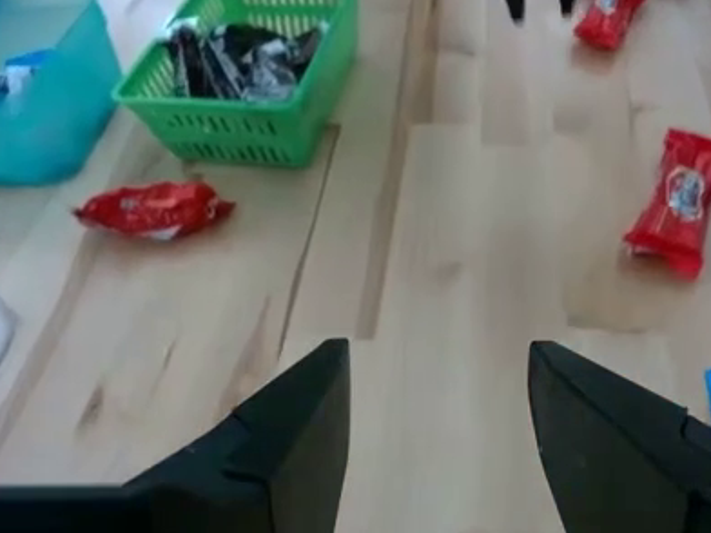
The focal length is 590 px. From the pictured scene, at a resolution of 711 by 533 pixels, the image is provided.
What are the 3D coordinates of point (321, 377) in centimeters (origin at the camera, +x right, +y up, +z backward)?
(-0.5, -1.7, -8.8)

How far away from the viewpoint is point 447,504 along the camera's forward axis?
226mm

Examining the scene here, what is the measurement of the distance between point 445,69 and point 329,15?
0.299ft

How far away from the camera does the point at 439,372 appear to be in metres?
0.260

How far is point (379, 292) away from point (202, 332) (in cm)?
9.0

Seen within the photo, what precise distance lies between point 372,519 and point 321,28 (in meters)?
0.319

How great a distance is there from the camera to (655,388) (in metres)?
0.239

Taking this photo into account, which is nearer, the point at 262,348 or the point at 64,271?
the point at 262,348

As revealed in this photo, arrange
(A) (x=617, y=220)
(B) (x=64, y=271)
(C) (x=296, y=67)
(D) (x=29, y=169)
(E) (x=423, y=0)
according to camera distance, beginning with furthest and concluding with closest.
(E) (x=423, y=0) → (C) (x=296, y=67) → (D) (x=29, y=169) → (B) (x=64, y=271) → (A) (x=617, y=220)

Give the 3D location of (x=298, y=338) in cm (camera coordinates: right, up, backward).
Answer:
(-2.7, -3.4, -28.4)

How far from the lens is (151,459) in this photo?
0.259 meters

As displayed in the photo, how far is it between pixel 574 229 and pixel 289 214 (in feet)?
0.506

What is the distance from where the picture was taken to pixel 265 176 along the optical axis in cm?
35.5

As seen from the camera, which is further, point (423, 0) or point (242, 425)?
point (423, 0)

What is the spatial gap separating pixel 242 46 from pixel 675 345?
31.1 centimetres

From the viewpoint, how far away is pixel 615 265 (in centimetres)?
27.8

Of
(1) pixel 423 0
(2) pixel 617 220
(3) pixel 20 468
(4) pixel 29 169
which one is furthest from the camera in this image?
(1) pixel 423 0

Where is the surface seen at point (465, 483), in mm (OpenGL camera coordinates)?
(44, -86, -230)

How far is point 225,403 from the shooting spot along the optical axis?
0.269m

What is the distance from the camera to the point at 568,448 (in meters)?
0.086

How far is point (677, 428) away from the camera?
6.9 cm

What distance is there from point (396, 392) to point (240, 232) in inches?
5.22

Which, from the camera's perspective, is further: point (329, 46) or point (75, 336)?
point (329, 46)
